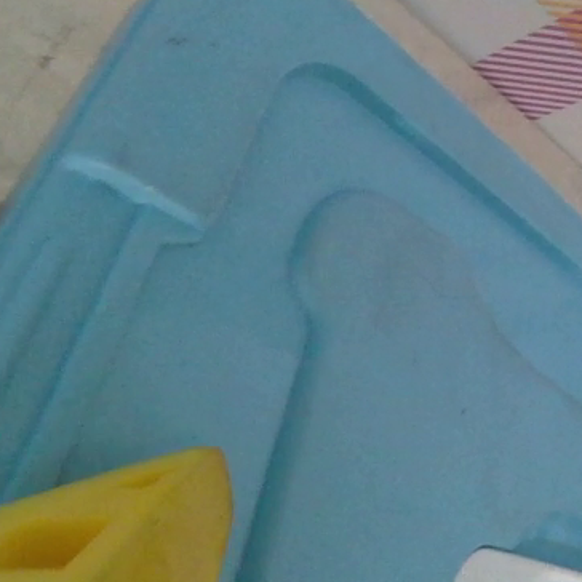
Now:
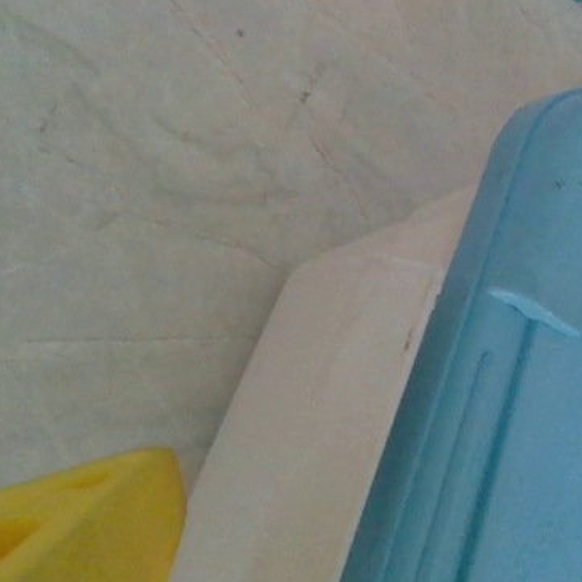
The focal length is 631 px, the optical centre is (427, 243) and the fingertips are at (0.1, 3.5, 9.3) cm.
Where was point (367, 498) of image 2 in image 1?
out of view
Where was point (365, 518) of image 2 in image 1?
out of view
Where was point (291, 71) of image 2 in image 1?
[26, 31]
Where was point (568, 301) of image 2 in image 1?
[187, 179]
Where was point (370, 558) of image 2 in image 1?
out of view
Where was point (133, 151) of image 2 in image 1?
out of view
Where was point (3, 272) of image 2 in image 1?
out of view
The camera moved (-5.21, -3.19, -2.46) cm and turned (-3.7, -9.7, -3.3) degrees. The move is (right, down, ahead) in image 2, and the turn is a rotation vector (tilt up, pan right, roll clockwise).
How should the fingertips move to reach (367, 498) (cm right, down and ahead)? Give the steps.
Same point in image 1: out of view, so can't triangulate
Depth by eye ≈ 11.8 cm
Right of the camera = (x - centre x) · depth / focal length = (367 - 427) · 11.8 / 631 = -1.1 cm
Down from the camera = (y - centre y) · depth / focal length = (498 - 243) · 11.8 / 631 = 4.8 cm
Offset = (right, down, depth) - fingertips = (-1.1, 4.8, 11.8) - (0.1, 3.5, 9.3) = (-1.2, 1.3, 2.5) cm
Would the fingertips close on that exact spot? no
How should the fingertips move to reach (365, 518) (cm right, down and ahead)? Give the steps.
Same point in image 1: out of view, so can't triangulate
Depth by eye ≈ 11.6 cm
Right of the camera = (x - centre x) · depth / focal length = (365 - 427) · 11.6 / 631 = -1.1 cm
Down from the camera = (y - centre y) · depth / focal length = (518 - 243) · 11.6 / 631 = 5.1 cm
Offset = (right, down, depth) - fingertips = (-1.1, 5.1, 11.6) - (0.1, 3.5, 9.3) = (-1.2, 1.6, 2.3) cm
Would the fingertips close on that exact spot? no
